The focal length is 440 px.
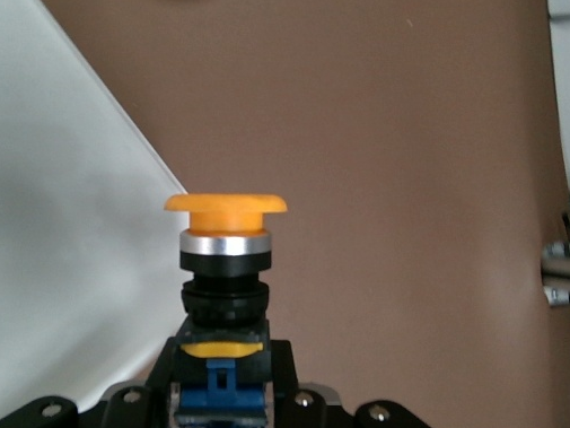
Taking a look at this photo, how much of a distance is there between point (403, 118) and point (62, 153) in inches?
15.68

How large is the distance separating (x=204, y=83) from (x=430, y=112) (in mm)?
272

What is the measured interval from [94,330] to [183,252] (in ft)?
0.513

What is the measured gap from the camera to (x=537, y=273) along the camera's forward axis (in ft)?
1.859

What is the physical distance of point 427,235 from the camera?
20.95 inches

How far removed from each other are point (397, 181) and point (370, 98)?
102 millimetres

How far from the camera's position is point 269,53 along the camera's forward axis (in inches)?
19.32

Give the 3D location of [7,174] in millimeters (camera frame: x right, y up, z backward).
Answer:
(-158, 23, -238)

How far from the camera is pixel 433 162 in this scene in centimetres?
53.5

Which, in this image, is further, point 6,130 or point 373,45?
point 373,45

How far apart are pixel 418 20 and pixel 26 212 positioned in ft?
1.596

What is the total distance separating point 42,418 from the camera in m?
0.104

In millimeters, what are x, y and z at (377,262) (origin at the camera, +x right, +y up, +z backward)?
(107, -56, -517)

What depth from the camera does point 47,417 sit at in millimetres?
104

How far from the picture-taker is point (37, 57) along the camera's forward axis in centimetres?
24.2

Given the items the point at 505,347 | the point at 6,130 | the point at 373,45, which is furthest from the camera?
the point at 505,347

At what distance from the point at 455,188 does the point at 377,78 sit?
163 millimetres

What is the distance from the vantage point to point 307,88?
50.1 centimetres

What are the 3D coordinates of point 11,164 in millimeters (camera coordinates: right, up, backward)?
(-156, 28, -239)

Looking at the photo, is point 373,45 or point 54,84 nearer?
point 54,84

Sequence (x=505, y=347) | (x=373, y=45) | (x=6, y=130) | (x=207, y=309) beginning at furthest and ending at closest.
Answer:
(x=505, y=347)
(x=373, y=45)
(x=6, y=130)
(x=207, y=309)

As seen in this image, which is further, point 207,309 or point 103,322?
point 103,322

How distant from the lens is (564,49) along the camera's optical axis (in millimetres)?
579
